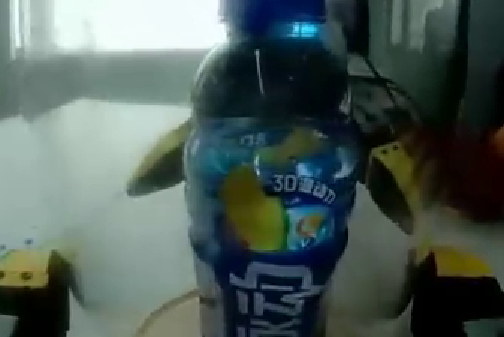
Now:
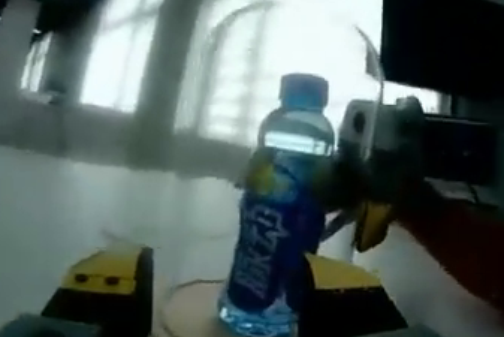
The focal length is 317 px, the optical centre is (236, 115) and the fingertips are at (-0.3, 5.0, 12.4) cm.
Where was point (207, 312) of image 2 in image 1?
out of view
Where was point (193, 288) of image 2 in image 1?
[158, 325]
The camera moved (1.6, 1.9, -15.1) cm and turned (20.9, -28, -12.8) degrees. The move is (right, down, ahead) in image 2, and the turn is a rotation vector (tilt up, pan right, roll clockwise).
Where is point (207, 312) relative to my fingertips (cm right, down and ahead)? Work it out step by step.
Same point in image 1: out of view, so can't triangulate
Estimated depth ≈ 23.5 cm
Right of the camera ≈ -2.5 cm
Down from the camera ≈ 17.0 cm
Offset = (right, down, depth) - fingertips = (-2.5, 17.0, 23.5) - (-0.3, 5.0, 12.4) = (-2.2, 12.0, 11.1) cm
Between the fingers? no
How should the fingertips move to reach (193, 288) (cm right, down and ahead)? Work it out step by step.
Same point in image 1: (158, 325)
Lens distortion: significant, but it mostly cancels in the depth
With the camera's turn undone = (158, 325) rotated by (-20.9, 28, 12.8) degrees = (240, 522)
Disparity in y = 522 - 288 = 234 px
Pixels from centre = 522 - 115 = 407 px
Depth = (focal length * move down - pixels from centre * move ahead) / disparity = (317 * 1.9 - 407 * (-15.1)) / 234 = (602.3 - (-6145.7)) / 234 = 6748 / 234 = 28.8 cm
Right of the camera ≈ -4.4 cm
Down from the camera ≈ 17.7 cm
Offset = (right, down, depth) - fingertips = (-4.4, 17.7, 28.8) - (-0.3, 5.0, 12.4) = (-4.1, 12.7, 16.4) cm
Between the fingers? no
